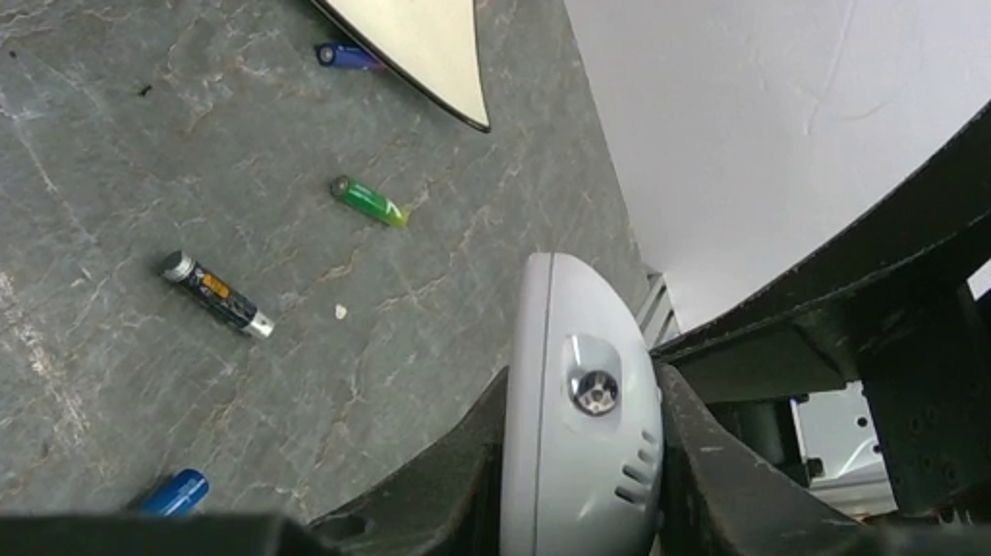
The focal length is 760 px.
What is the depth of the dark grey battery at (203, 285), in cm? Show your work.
Actual size ≈ 4.2 cm
Endpoints: (166, 258), (269, 333)
Size in pixels = √((269 − 166)² + (333 − 258)²) = 127 px
Depth = focal length × actual size / size in pixels = 760 × 4.2 / 127 = 25.1 cm
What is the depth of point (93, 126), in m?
0.228
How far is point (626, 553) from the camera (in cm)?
8.8
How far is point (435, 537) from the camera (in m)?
0.071
